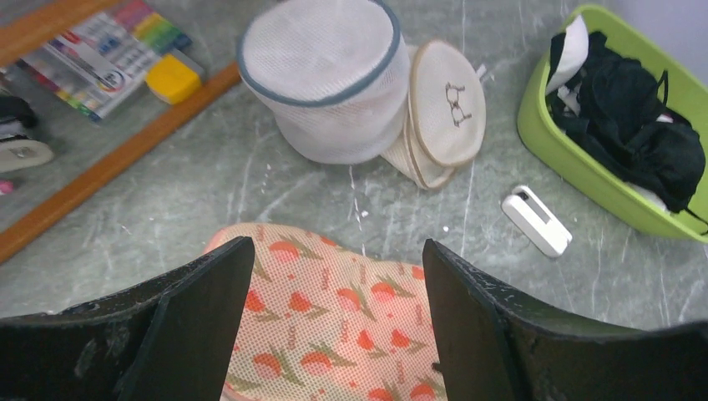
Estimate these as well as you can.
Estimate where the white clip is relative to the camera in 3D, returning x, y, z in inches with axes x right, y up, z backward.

(9.0, -0.3, -18.9)

